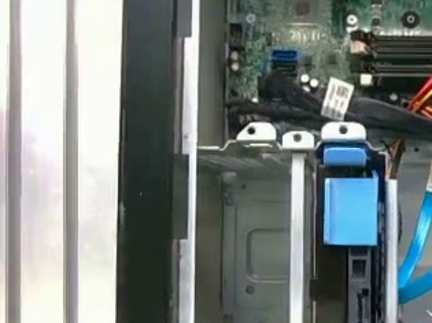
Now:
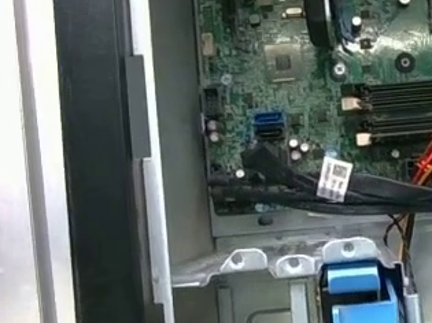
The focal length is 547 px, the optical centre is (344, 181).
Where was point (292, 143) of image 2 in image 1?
[303, 78]
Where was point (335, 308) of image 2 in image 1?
[327, 180]
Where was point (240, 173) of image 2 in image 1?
[255, 99]
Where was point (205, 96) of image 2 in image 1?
[230, 30]
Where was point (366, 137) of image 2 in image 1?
[369, 77]
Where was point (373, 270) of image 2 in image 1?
[362, 150]
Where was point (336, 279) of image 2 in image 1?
[330, 153]
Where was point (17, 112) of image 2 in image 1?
[60, 32]
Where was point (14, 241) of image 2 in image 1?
[46, 146]
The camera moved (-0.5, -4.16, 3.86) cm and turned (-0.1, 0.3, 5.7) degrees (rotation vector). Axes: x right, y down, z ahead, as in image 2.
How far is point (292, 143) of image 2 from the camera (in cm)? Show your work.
In image 1: (303, 78)
Lens distortion: small
Corrected for the turn = (303, 78) rotated by (0.1, -0.3, -5.7) degrees = (290, 82)
Disparity in y = 82 - 143 = -61 px
Pixels from centre = 82 - 181 = -99 px
Depth = (focal length * move down - pixels from centre * move ahead) / disparity = (547 * (-4.16) - (-99) * 3.86) / (-61) = (-2275.52 - (-382.14)) / (-61) = -1893.38 / (-61) = 31.0 cm
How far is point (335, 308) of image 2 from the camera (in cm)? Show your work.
In image 1: (327, 180)
Lens distortion: small
Corrected for the turn = (327, 180) rotated by (0.1, -0.3, -5.7) degrees = (324, 181)
Disparity in y = 181 - 308 = -127 px
Pixels from centre = 181 - 181 = 0 px
Depth = (focal length * move down - pixels from centre * move ahead) / disparity = (547 * (-4.16) - 0 * 3.86) / (-127) = (-2275.52 - 0) / (-127) = -2275.52 / (-127) = 17.9 cm
